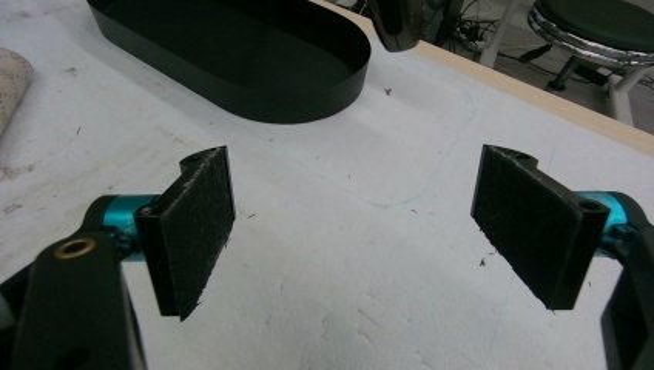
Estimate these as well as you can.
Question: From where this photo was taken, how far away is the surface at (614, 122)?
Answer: It's about 0.320 metres away.

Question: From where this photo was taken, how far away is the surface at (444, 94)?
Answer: It's about 0.312 metres away.

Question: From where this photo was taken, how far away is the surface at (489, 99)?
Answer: It's about 0.316 metres away.

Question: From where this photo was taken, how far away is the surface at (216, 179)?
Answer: It's about 0.098 metres away.

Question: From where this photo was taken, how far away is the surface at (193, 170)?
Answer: It's about 0.090 metres away.

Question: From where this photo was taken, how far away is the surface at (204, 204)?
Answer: It's about 0.090 metres away.

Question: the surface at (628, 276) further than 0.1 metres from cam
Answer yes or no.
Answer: no

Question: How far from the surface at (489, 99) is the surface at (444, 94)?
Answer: Close to 0.044 metres.

